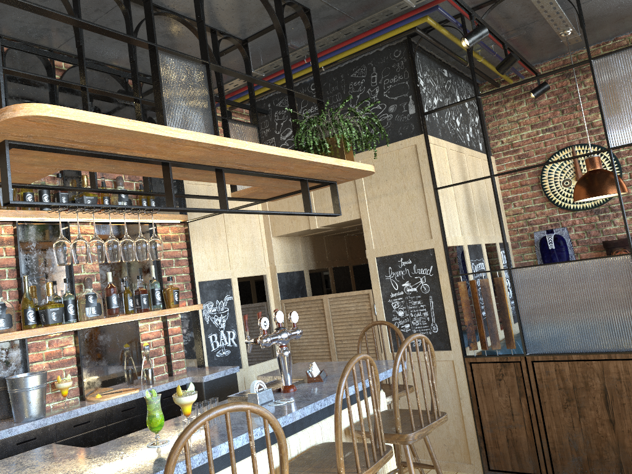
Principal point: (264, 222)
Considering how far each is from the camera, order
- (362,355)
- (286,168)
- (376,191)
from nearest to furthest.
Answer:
(362,355) → (286,168) → (376,191)

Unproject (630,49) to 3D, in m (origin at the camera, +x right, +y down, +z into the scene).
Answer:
(2.26, -1.07, 3.36)

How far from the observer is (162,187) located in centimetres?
430

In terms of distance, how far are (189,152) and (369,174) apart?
4.84 ft

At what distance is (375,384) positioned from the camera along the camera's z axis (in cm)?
238

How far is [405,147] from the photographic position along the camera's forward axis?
428 centimetres

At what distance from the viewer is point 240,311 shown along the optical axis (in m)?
4.71

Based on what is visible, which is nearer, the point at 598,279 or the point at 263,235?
the point at 598,279

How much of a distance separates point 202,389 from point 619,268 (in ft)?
9.23

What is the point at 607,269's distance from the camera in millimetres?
3436

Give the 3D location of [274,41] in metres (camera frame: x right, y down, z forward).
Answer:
(0.07, -1.35, 4.05)

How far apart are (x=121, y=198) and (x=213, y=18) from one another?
138cm

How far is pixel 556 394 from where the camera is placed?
3.59 metres

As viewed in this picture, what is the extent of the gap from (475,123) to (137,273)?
356 cm

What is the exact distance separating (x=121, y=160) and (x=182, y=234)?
212 cm

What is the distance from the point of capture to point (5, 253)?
325cm

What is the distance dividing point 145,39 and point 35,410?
2460mm

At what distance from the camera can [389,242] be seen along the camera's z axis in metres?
4.36

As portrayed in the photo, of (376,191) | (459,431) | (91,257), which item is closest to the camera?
(91,257)

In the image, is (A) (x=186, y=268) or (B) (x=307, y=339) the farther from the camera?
(B) (x=307, y=339)

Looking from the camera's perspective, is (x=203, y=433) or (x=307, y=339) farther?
(x=307, y=339)

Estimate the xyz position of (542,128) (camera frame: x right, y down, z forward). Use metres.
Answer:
(2.70, -0.92, 5.29)

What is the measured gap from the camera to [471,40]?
3.62 m
